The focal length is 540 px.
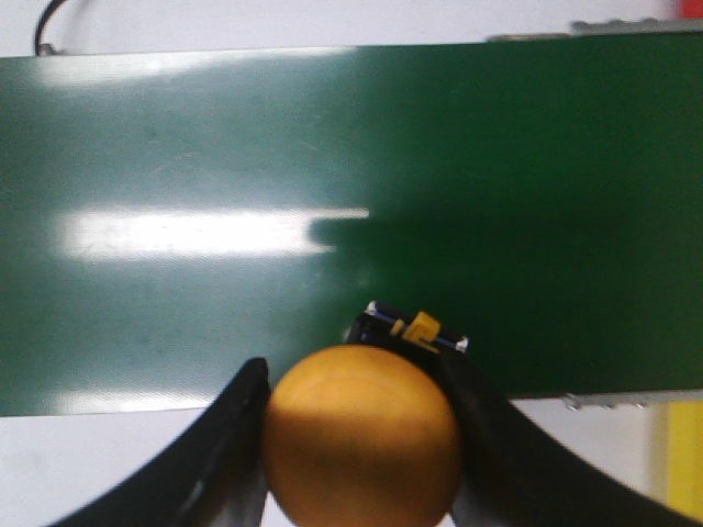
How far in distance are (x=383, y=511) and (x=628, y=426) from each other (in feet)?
0.854

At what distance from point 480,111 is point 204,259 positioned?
12.8 centimetres

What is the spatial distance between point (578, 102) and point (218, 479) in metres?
0.205

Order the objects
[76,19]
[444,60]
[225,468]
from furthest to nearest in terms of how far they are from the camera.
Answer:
[76,19] > [444,60] > [225,468]

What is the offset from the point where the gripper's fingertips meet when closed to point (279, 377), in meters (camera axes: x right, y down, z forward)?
(-0.032, 0.021, 0.109)

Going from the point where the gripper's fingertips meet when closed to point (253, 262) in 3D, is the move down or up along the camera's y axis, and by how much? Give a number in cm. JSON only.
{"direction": "up", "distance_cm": 2.7}

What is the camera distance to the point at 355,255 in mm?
224

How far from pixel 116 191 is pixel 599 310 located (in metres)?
0.204

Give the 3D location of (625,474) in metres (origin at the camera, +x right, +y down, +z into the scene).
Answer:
(0.151, 0.122, 0.296)

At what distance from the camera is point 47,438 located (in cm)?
30.0

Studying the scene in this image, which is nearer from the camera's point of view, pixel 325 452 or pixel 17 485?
pixel 325 452

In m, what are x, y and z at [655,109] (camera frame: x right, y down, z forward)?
(0.124, -0.057, 0.220)

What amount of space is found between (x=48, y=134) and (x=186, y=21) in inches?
4.27

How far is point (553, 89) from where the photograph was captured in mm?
220

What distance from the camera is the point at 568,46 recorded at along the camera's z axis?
8.63 inches

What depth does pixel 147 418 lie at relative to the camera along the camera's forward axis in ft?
0.982

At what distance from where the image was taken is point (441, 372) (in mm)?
105

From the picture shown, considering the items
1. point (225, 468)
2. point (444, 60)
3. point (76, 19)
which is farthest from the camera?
point (76, 19)

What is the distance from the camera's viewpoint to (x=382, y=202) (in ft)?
0.731

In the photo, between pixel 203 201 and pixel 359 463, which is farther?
pixel 203 201

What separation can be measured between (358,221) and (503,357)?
0.082m

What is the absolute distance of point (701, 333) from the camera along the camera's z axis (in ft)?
0.730

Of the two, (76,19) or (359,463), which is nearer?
(359,463)

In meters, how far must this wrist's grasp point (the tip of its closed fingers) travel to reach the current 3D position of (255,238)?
0.121

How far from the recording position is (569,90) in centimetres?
22.0

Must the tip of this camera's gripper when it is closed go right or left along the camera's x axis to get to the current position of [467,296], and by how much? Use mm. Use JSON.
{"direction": "right", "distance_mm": 46}

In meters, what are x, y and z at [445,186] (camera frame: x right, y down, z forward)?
(0.040, -0.027, 0.222)
